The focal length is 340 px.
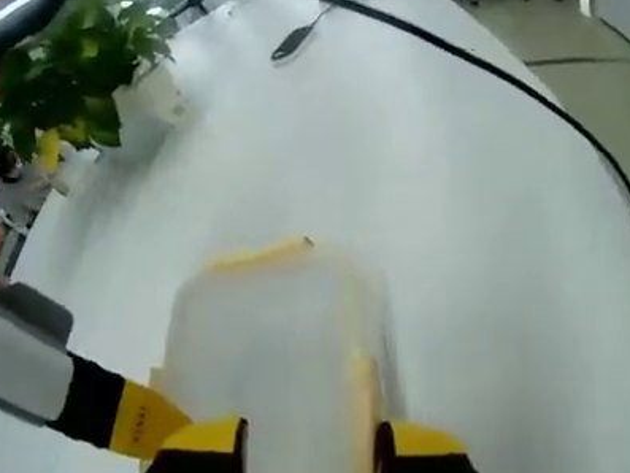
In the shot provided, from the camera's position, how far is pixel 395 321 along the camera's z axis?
19.3 centimetres

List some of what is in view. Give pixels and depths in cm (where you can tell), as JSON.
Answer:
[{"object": "clear food container", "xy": [270, 349]}, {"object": "white table", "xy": [478, 192], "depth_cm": 21.7}, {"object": "potted plant", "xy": [80, 65], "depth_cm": 33.2}]

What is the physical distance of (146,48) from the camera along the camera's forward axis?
40.8cm

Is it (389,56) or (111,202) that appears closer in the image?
(389,56)

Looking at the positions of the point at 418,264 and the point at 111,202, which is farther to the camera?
the point at 111,202

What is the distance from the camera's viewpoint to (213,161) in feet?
1.276

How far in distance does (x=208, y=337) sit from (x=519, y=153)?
28.3 centimetres

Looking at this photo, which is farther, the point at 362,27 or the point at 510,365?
the point at 362,27

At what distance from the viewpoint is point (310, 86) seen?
0.395m

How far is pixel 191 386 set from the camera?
225mm

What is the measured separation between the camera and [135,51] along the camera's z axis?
1.286ft

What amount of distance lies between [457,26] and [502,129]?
0.780 feet

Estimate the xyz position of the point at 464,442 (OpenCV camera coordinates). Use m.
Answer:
(0.079, 0.105, 0.138)

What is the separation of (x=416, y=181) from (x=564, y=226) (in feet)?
0.379

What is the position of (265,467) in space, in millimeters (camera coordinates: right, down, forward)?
(-31, 143, 171)

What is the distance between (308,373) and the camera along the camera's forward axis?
19.6 centimetres

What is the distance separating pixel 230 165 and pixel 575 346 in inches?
14.09

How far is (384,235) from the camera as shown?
230 mm
